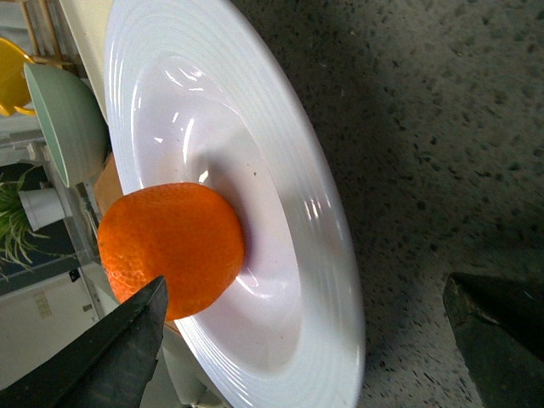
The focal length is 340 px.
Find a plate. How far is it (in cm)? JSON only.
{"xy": [202, 105], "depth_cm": 16.0}
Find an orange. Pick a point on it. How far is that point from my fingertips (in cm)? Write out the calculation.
Where the fingertips would meet: at (299, 284), depth ≈ 10.0 cm
Orange: at (176, 231), depth ≈ 15.4 cm
Ahead = object depth - fingertip depth = 15.4 - 10.0 = 5.4 cm
Right of the fingertips ≈ -5.2 cm
Down from the fingertips ≈ -1.2 cm
Total distance = sqrt(ahead^2 + right^2 + down^2) = sqrt(5.4^2 + (-5.2)^2 + (-1.2)^2) = 7.6 cm
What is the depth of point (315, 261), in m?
0.096
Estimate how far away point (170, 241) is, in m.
0.151
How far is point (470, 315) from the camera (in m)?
0.087
